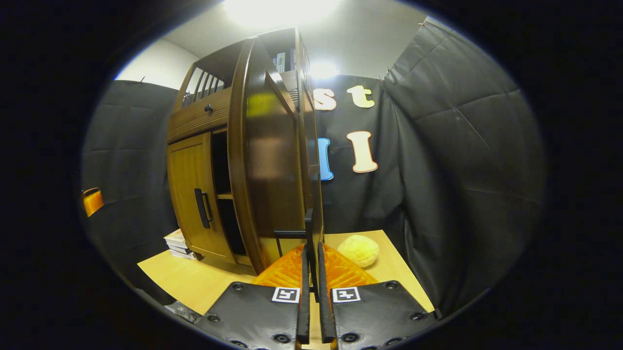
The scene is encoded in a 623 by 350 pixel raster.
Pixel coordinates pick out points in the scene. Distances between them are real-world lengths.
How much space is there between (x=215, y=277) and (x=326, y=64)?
199.2 centimetres

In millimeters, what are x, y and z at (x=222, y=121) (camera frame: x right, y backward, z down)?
(-259, -363, -182)

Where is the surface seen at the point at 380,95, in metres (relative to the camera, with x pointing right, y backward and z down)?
(0.561, -1.041, -0.781)

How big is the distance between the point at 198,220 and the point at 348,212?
934 mm

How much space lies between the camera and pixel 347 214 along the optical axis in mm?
1075

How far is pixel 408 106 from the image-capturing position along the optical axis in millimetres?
732

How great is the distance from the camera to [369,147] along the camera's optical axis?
103.0 cm

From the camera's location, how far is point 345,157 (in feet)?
3.47

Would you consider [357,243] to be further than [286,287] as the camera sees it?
Yes

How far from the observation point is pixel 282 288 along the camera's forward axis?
0.201 feet

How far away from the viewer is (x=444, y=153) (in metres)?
0.51

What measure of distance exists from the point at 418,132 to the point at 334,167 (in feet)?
2.03

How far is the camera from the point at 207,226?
0.40m

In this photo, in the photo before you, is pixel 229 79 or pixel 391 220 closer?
pixel 229 79

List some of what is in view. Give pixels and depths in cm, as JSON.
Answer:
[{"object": "square black-and-white marker tag", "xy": [286, 294], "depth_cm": 5.7}]

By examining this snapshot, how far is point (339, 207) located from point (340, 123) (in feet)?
2.27

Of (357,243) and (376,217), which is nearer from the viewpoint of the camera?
(357,243)

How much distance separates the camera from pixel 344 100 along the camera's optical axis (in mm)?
1073
